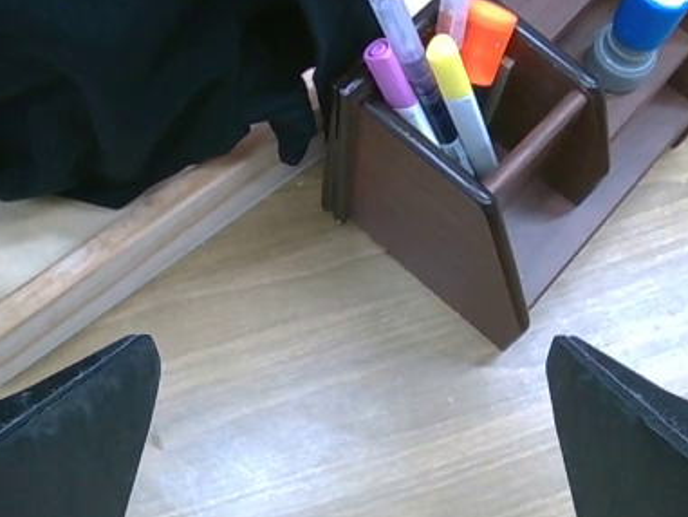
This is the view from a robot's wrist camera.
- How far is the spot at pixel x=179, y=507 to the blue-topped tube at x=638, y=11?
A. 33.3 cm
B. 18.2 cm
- A.
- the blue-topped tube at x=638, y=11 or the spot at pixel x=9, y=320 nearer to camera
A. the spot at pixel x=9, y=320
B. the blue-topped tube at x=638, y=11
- B.
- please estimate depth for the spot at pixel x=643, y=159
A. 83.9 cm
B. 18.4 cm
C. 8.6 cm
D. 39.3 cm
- D.
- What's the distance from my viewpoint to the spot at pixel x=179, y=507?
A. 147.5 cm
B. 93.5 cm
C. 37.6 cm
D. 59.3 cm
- C.
